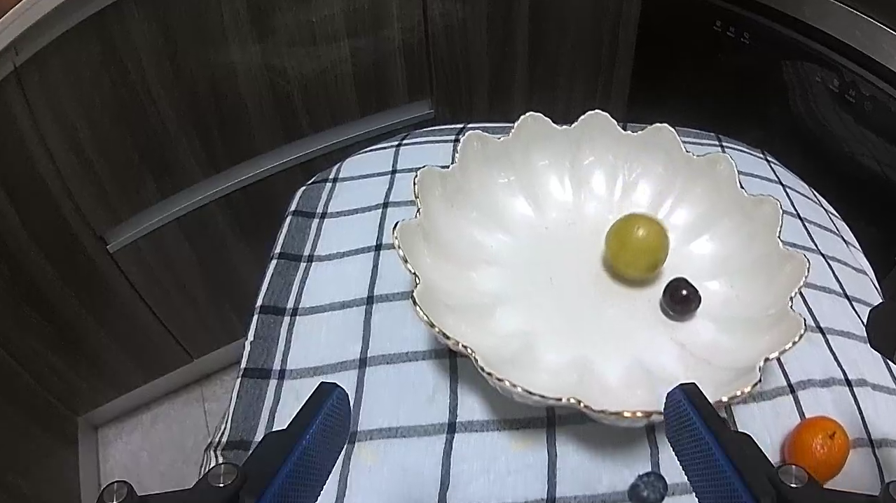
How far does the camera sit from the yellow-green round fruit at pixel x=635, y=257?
30.0 cm.
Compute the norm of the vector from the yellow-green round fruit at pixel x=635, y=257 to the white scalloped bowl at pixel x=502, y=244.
10.4 cm.
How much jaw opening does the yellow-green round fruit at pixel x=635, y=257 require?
4.8 cm.
